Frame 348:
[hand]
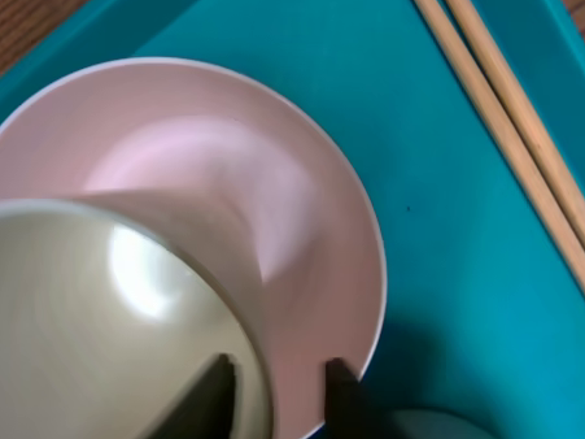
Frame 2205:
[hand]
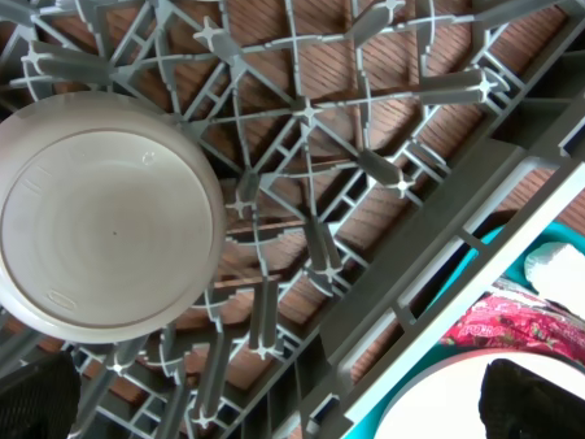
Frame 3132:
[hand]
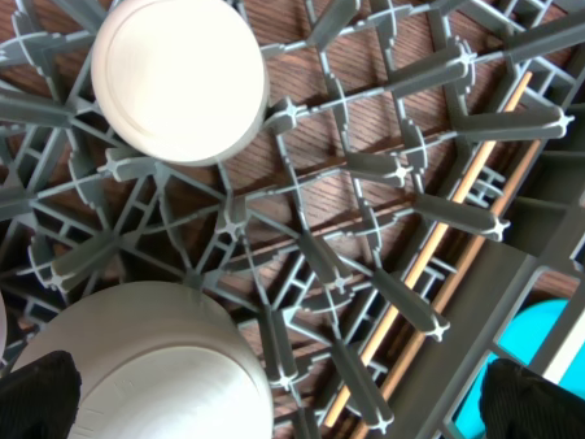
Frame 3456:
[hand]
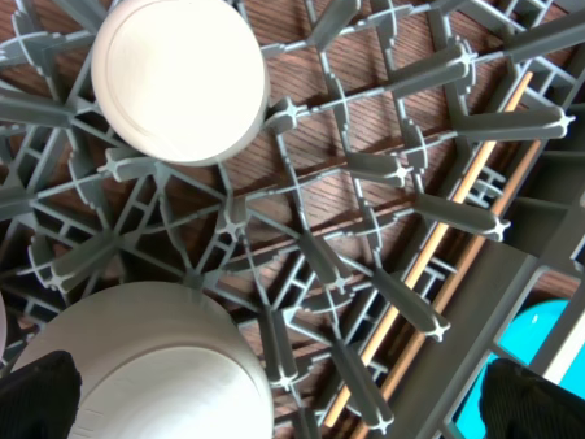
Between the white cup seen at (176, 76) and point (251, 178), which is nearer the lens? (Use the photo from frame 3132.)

The white cup seen at (176, 76).

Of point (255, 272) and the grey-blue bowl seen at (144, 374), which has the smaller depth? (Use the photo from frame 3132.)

The grey-blue bowl seen at (144, 374).

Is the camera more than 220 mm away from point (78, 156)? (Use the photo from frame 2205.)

No.

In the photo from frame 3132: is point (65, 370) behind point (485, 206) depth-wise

No.

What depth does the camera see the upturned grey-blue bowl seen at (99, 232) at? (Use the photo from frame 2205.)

169 mm.

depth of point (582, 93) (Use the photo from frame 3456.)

267 mm.

